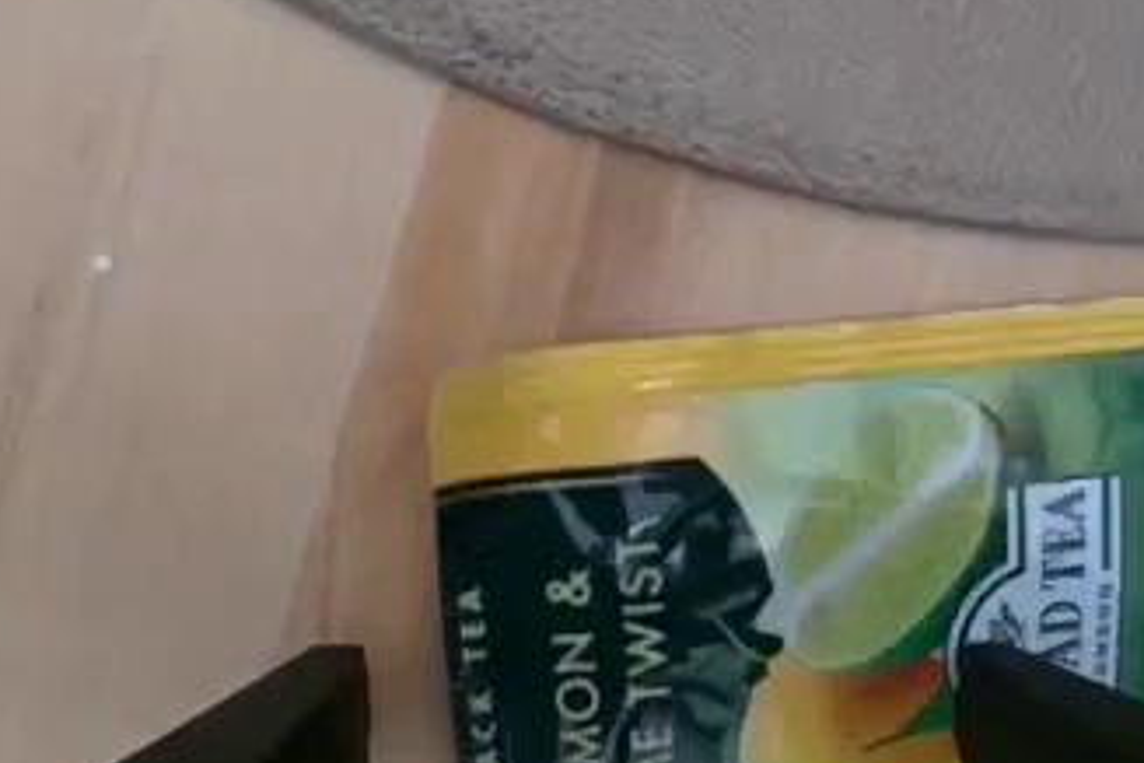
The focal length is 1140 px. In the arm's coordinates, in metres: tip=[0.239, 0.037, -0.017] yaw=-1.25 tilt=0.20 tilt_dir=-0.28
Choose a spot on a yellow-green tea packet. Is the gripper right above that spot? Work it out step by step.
Yellow-green tea packet: at (802, 635)
Where the gripper would land: (673, 701)
Gap right in the image ≈ 0.010 m
Gap up in the image ≈ 0.008 m
Image right, in the arm's axes = (cos(yaw), sin(yaw)) = (cos(-1.25), sin(-1.25)) = (0.315, -0.949)
Image up, in the arm's axes = (-sin(yaw), cos(yaw)) = (0.949, 0.315)
Move = gap right * image right + gap up * image up = 0.010 * (0.315, -0.949) + 0.008 * (0.949, 0.315) = (0.011, -0.007) m
New position = tip + move = (0.239, 0.037) + (0.011, -0.007) = (0.250, 0.030) m
Distance to move = sqrt(0.011^2 + (-0.007)^2) = 0.013 m
Lined up (within 0.02 m)? 0.013 < 0.02, so yes
